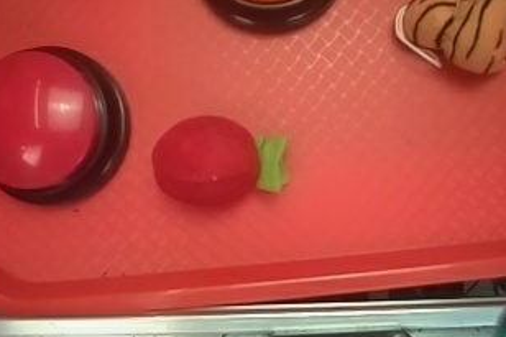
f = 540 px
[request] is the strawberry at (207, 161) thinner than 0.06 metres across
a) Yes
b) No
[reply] a
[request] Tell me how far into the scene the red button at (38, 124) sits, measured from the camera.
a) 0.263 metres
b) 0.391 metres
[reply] a
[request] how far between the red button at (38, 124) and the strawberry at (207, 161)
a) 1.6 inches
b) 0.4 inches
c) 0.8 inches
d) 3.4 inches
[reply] d
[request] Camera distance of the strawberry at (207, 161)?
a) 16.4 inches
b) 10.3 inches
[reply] b
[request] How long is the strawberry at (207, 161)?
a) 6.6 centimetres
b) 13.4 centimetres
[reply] a
